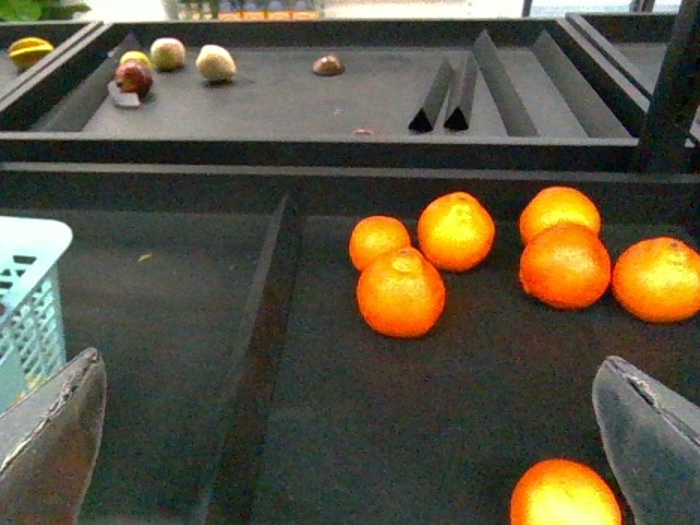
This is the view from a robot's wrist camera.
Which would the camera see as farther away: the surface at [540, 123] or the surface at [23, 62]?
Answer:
surface at [23, 62]
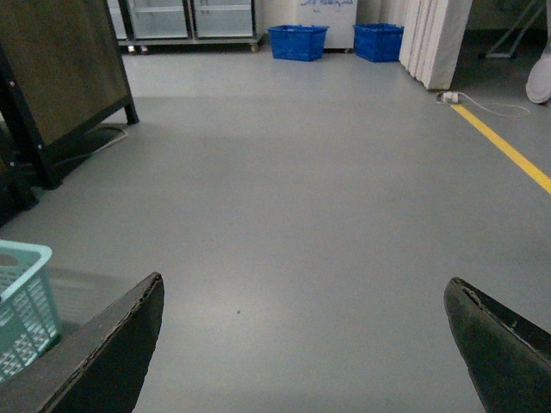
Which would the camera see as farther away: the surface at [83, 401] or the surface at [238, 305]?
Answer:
surface at [238, 305]
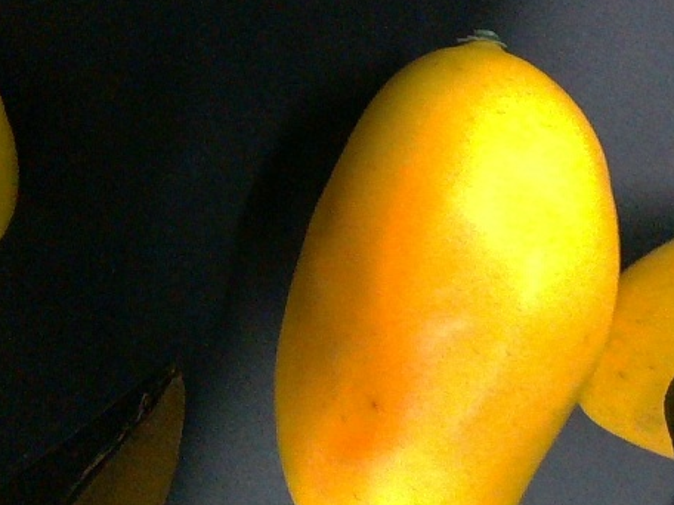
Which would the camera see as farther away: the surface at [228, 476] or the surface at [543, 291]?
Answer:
surface at [228, 476]
